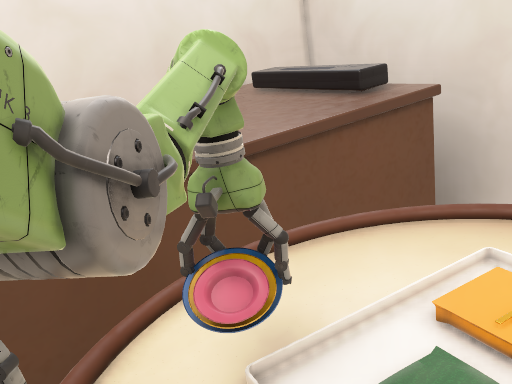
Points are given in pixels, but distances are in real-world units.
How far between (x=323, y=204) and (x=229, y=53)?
1.065m

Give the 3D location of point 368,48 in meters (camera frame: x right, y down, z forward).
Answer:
(0.604, -0.770, 2.537)

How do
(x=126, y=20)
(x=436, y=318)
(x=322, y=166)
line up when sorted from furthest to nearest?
(x=126, y=20) > (x=322, y=166) > (x=436, y=318)

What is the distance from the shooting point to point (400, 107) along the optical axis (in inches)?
65.43

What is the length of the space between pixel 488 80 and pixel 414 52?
0.402 meters

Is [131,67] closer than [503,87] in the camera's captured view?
No

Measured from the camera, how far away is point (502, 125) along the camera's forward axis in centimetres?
206.2

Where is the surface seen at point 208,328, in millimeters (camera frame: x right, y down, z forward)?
(-54, 157, 542)

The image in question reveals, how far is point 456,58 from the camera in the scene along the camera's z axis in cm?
214.2

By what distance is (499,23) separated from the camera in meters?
1.942

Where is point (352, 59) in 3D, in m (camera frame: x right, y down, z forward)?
(0.542, -0.744, 2.654)

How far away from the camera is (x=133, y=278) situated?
120.5 centimetres

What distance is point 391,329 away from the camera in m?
0.642

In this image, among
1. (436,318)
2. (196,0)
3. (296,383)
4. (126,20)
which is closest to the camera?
(296,383)

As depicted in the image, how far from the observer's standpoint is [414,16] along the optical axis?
7.389ft

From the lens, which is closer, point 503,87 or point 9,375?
point 9,375

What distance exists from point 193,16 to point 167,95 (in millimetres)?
2249

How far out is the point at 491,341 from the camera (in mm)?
568

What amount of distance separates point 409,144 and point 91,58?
4.881ft

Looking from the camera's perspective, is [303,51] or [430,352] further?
[303,51]

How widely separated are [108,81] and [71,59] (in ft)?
0.625

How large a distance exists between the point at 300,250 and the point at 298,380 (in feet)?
1.174

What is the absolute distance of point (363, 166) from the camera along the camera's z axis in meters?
1.611
